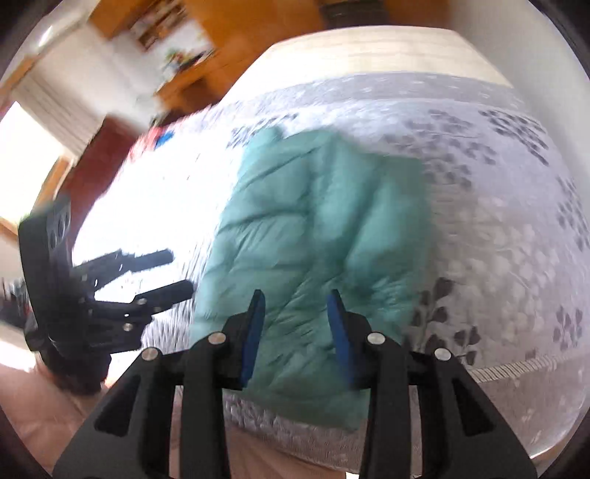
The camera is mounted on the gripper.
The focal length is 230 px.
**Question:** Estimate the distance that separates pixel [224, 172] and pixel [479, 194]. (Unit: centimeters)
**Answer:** 47 centimeters.

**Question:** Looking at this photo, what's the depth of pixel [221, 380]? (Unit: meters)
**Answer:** 0.07 meters.

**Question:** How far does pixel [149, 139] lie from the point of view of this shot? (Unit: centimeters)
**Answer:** 122 centimeters.

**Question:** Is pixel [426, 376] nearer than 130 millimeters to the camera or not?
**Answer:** Yes.

